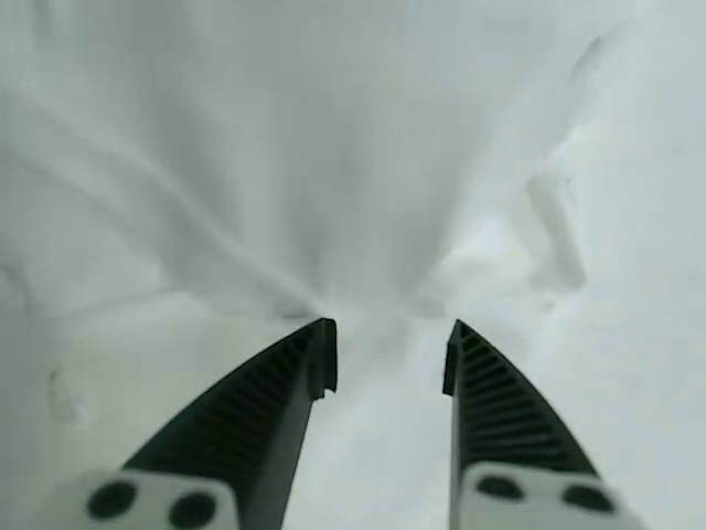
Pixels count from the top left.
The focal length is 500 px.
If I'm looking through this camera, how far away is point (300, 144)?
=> 0.133 metres
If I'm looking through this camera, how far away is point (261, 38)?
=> 0.125 metres
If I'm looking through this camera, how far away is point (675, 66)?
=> 0.129 metres
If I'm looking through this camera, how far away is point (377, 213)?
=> 0.138 metres
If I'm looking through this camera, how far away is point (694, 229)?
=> 0.142 metres
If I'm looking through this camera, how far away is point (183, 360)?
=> 0.151 metres
